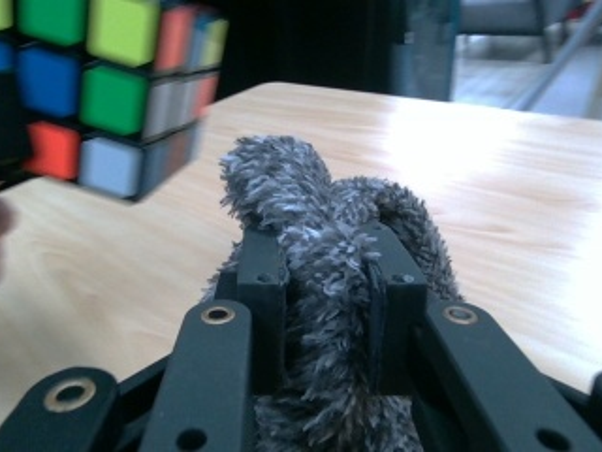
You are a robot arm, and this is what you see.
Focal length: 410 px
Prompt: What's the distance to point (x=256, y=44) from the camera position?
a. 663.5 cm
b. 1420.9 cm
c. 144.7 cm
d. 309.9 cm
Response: c

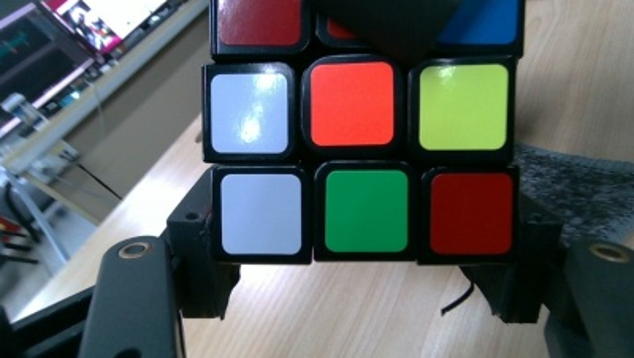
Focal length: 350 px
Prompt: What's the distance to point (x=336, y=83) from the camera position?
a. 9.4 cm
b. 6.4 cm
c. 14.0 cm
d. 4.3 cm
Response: b

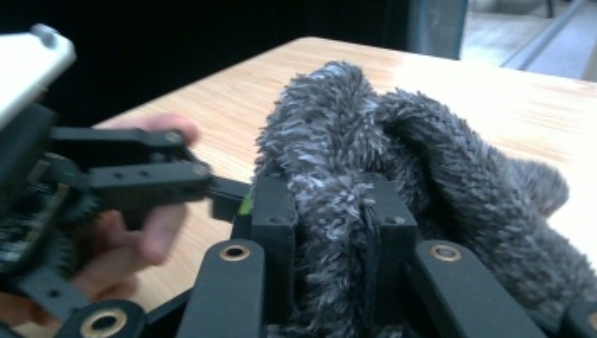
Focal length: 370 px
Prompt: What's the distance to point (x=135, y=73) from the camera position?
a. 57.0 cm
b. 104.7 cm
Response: b

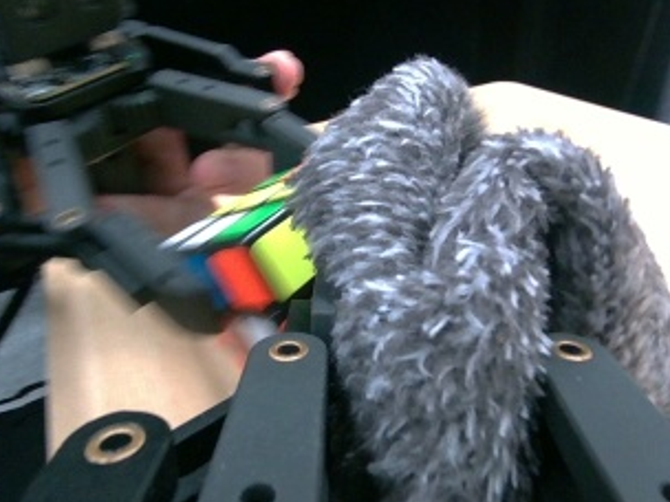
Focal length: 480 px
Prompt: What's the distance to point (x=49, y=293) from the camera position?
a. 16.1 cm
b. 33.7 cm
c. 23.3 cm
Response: b

